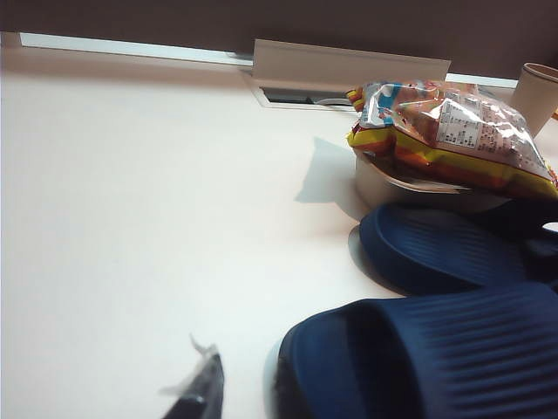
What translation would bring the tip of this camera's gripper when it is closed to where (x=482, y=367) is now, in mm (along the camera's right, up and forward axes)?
(98, -33, 84)

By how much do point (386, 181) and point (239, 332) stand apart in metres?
0.175

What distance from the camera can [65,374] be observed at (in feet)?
0.657

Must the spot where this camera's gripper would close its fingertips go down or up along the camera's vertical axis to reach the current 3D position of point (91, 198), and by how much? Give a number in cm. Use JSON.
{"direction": "up", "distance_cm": 4.7}

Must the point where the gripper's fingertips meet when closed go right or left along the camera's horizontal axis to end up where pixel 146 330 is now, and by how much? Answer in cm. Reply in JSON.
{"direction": "left", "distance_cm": 7.1}

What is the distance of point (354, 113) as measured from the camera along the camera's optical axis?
56.9 centimetres

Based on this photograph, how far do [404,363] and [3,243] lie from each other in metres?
0.255

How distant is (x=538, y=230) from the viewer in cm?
34.1

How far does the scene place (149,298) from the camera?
24.6cm

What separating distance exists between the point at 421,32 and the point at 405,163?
0.466 meters

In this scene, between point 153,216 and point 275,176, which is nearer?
point 153,216

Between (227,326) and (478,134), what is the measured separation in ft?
0.796

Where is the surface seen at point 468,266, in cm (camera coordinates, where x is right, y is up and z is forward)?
(13.8, -4.2, 30.0)

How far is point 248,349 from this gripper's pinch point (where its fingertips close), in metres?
0.143

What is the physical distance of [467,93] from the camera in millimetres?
348

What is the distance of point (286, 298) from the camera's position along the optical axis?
10.54 inches

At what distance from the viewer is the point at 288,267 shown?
29.2 cm

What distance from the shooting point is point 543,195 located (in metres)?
0.308

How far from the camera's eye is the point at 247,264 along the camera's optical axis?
28.7 centimetres

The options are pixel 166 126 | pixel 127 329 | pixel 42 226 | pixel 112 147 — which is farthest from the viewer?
pixel 166 126

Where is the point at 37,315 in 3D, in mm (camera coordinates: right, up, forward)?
(-140, -59, 223)

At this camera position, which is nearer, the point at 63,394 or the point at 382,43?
the point at 63,394

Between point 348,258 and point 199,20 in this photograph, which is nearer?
point 348,258

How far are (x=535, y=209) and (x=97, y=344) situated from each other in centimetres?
32.9

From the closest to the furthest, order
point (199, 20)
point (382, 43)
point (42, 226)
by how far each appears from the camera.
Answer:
1. point (42, 226)
2. point (199, 20)
3. point (382, 43)

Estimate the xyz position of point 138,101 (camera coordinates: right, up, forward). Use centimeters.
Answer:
(-17.2, 12.6, 46.2)

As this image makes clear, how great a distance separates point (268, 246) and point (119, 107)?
0.854 ft
